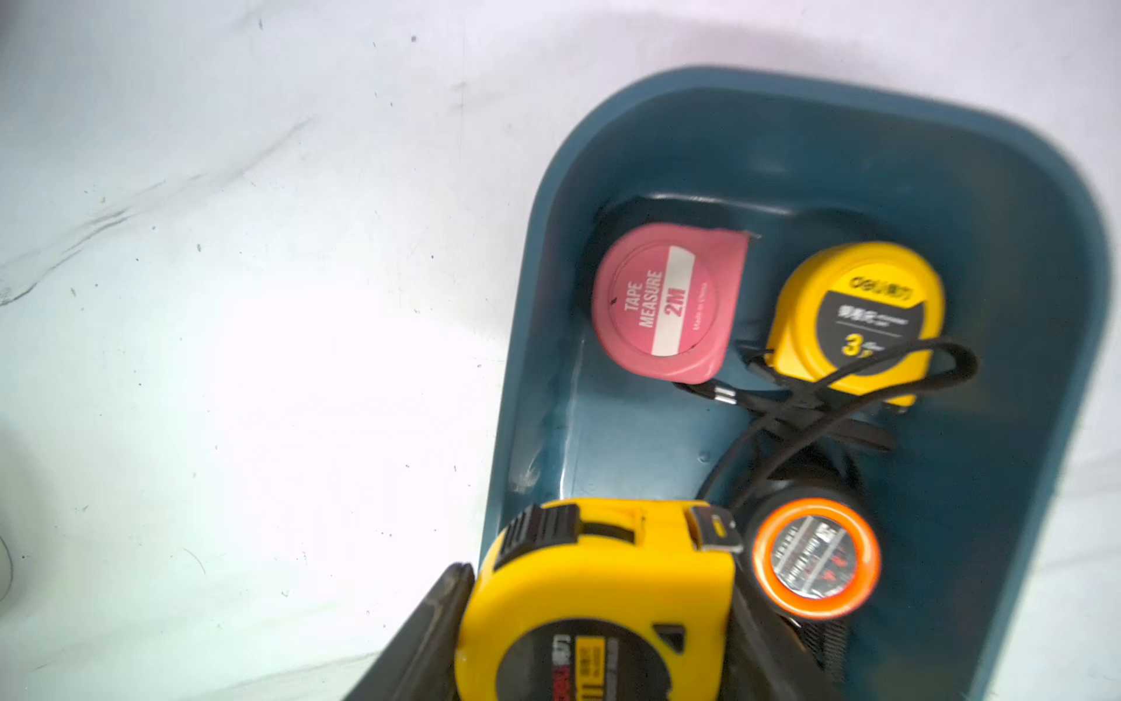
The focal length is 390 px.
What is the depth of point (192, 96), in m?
0.173
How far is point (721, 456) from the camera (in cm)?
17.9
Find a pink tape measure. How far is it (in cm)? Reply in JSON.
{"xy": [671, 271], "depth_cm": 14.8}
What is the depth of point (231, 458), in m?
0.196
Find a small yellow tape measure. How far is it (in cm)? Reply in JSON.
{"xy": [862, 300], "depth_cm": 14.2}
